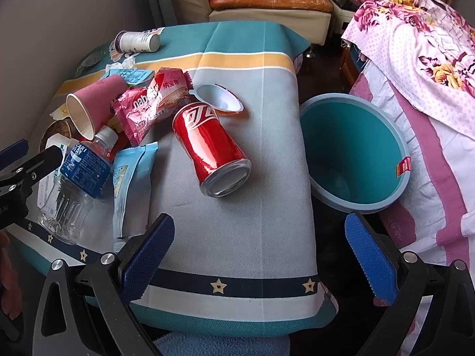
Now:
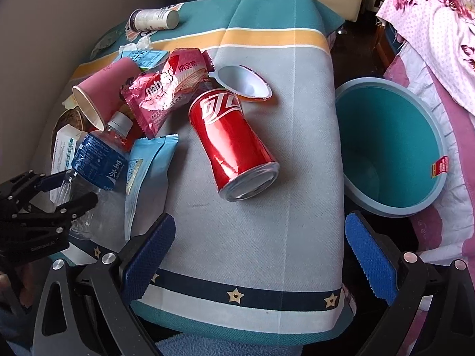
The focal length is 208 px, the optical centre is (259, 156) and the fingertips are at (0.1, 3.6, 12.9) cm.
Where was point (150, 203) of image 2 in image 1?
[136, 204]
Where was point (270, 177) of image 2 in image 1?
[244, 174]
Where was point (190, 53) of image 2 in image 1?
[174, 72]
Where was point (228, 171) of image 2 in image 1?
[208, 166]
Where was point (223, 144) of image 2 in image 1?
[203, 146]
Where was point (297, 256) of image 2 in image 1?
[273, 244]
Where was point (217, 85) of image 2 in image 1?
[196, 100]
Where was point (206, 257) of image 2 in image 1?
[189, 250]
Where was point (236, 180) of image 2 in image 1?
[214, 174]
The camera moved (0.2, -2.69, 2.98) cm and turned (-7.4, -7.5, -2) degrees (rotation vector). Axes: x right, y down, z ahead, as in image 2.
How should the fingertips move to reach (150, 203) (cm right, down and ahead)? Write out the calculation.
Same point in image 1: (136, 204)
Lens distortion: large, but it has little effect on this depth
With the camera's turn undone = (136, 204) rotated by (7.4, 7.5, 2) degrees = (171, 171)
Parallax in y = 171 − 203 = -32 px
Pixels from centre = 171 − 156 = 15 px
Depth = (focal length × move down − pixels from centre × move ahead) ÷ parallax = (208 × (-2.69) − 15 × 2.98) ÷ (-32) = (-559.52 − 44.7) ÷ (-32) = -604.22 ÷ (-32) = 18.9 cm
Right of the camera ≈ -11.3 cm
Down from the camera ≈ 4.9 cm
Offset = (right, down, depth) − fingertips = (-11.3, 4.9, 18.9) − (0.1, 3.6, 12.9) = (-11.4, 1.3, 6.0) cm
Is that point where the fingertips would close? no
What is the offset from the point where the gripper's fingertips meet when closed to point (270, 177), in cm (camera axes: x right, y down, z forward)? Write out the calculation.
Same point in image 1: (244, 174)
Lens distortion: small
With the camera's turn undone = (244, 174) rotated by (7.4, 7.5, 2) degrees = (271, 147)
Parallax in y = 147 − 177 = -30 px
Pixels from centre = 147 − 156 = -9 px
Depth = (focal length × move down − pixels from centre × move ahead) ÷ parallax = (208 × (-2.69) − (-9) × 2.98) ÷ (-30) = (-559.52 − (-26.82)) ÷ (-30) = -532.7 ÷ (-30) = 17.8 cm
Right of the camera = (x − centre x) × depth ÷ focal length = (270 − 259) × 17.8 ÷ 208 = 0.9 cm
Down from the camera = (y − centre y) × depth ÷ focal length = (177 − 156) × 17.8 ÷ 208 = 1.8 cm
Offset = (right, down, depth) − fingertips = (0.9, 1.8, 17.8) − (0.1, 3.6, 12.9) = (0.8, -1.8, 4.9) cm
Is that point where the fingertips would close? no
